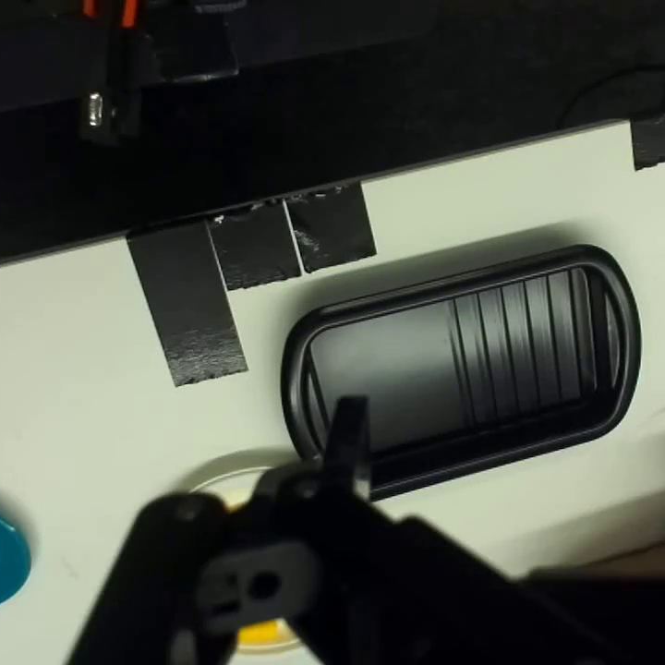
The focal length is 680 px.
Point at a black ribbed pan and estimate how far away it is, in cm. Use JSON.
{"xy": [416, 370], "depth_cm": 48.5}
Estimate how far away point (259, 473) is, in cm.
49.7
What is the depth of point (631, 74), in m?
1.110
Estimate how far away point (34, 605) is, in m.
0.504
